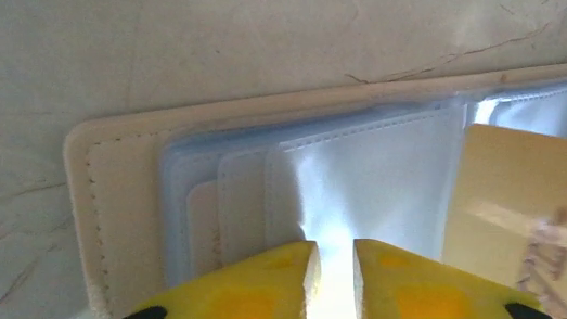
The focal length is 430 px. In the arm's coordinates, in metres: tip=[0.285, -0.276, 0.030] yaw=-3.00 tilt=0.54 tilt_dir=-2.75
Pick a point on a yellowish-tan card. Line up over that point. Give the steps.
Yellowish-tan card: pixel (552, 208)
Going straight down, the gripper lands at: (316, 244)
Offset right in the picture ≈ 0.048 m
Offset up in the picture ≈ 0.008 m
Picture right, in the arm's axes = (cos(yaw), sin(yaw)) = (cos(-3.00), sin(-3.00)) = (-0.990, -0.141)
Picture up, in the arm's axes = (-sin(yaw), cos(yaw)) = (0.141, -0.990)
Move = offset right × picture right + offset up × picture up = 0.048 × (-0.990, -0.141) + 0.008 × (0.141, -0.990) = (-0.046, -0.015) m
Target = tip + move = (0.285, -0.276) + (-0.046, -0.015) = (0.239, -0.291) m
Length of the move = √((-0.046)² + (-0.015)²) = 0.048 m
Lined up to begin with (within 0.02 m)? 0.048 ≥ 0.02, so no
